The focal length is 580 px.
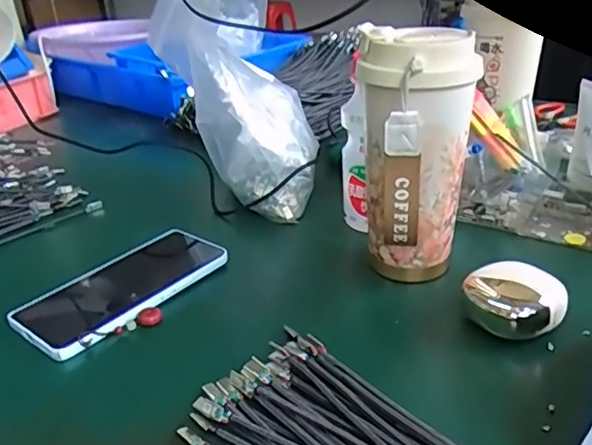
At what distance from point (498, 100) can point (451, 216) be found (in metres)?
0.23

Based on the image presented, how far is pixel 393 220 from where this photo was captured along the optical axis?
41.3cm

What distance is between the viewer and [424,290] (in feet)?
1.56

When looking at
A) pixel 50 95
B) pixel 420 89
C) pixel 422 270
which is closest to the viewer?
pixel 420 89

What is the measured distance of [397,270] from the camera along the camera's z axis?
464mm

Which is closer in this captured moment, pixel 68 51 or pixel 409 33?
pixel 409 33

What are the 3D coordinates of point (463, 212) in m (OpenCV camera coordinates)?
(0.160, -0.010, 0.547)

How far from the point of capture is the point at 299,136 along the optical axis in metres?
0.60

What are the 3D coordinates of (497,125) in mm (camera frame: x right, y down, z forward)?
(199, -96, 569)

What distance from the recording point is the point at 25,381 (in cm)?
55.5

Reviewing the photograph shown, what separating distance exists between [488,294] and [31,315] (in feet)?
1.17

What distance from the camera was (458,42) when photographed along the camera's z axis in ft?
1.26

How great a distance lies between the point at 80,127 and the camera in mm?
931

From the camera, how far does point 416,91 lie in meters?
0.38

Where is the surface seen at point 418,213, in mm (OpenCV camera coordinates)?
(89, -6, 419)

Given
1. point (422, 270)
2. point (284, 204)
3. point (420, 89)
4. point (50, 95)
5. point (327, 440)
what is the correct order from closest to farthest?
point (327, 440) < point (420, 89) < point (422, 270) < point (284, 204) < point (50, 95)

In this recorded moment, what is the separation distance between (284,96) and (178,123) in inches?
11.62

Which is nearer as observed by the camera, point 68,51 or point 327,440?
point 327,440

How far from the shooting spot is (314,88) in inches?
33.19

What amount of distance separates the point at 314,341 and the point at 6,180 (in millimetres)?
448

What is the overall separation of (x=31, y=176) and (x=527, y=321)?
0.55 metres

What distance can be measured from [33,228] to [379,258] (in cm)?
37.6

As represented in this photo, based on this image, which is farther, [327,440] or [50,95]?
[50,95]
